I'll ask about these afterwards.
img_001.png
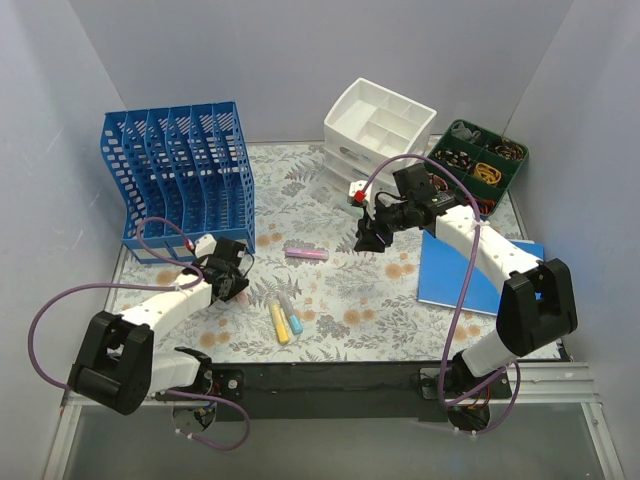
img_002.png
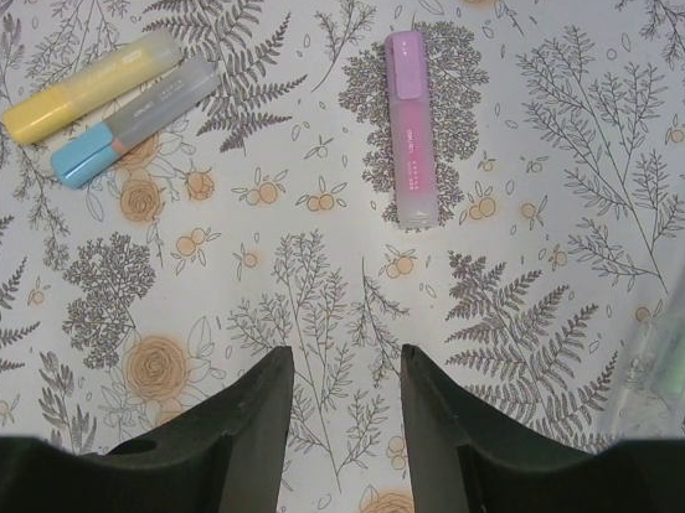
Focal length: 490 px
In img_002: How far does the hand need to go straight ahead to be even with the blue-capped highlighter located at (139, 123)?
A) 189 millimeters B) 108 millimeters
A
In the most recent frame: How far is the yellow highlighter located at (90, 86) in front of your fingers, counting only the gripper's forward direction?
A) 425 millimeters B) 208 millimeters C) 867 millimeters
B
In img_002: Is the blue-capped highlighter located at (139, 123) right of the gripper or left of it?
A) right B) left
B
